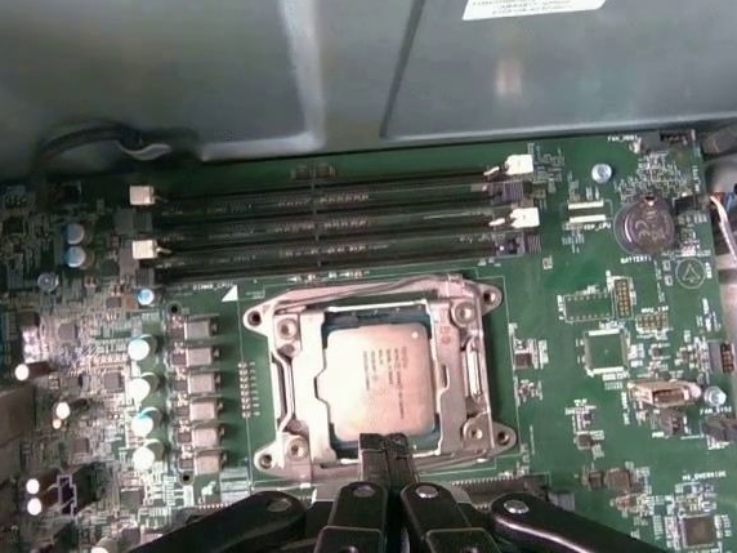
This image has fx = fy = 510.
Prompt: Looking at the frame, which way is the cpu cover at (x=467, y=374) from the coin battery, up or down?
Response: down

Prompt: Toward which side of the frame must the cpu cover at (x=467, y=374) be moved to get to the coin battery? Say left or right.
Response: right

Prompt: Given a maximum jaw aperture of 6 cm, is the coin battery too wide to be grasped between the jaws?
Response: nope

